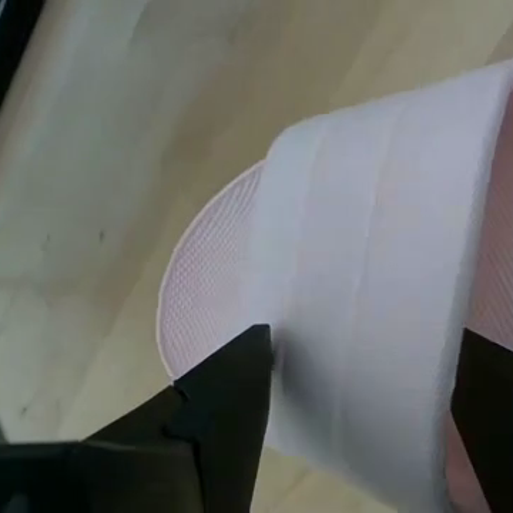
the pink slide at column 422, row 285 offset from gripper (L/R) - 0.012 m to the right
